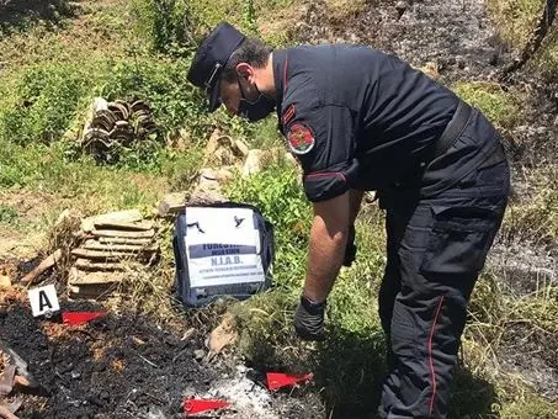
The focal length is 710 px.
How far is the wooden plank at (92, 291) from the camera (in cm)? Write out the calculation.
Endpoints: (68, 290), (116, 288)
Actual size ≈ 28.7 cm
Apparent size = √((116 − 68)² + (290 − 288)²) = 48 px
Depth = focal length × actual size ÷ apparent size = 710 × 28.7 ÷ 48 = 424.5 cm
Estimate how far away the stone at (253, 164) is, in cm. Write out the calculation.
Endpoints: (257, 149), (247, 175)
Actual size ≈ 21.8 cm
Apparent size = √((257 − 247)² + (175 − 149)²) = 28 px
Depth = focal length × actual size ÷ apparent size = 710 × 21.8 ÷ 28 = 552.8 cm
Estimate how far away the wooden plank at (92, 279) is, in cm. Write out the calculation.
Endpoints: (68, 278), (124, 278)
Actual size ≈ 33.6 cm
Apparent size = 124 − 68 = 56 px
Depth = focal length × actual size ÷ apparent size = 710 × 33.6 ÷ 56 = 426.0 cm
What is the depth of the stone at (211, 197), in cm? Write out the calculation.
Endpoints: (187, 200), (229, 200)
Actual size ≈ 26.7 cm
Apparent size = 229 − 187 = 42 px
Depth = focal length × actual size ÷ apparent size = 710 × 26.7 ÷ 42 = 451.4 cm
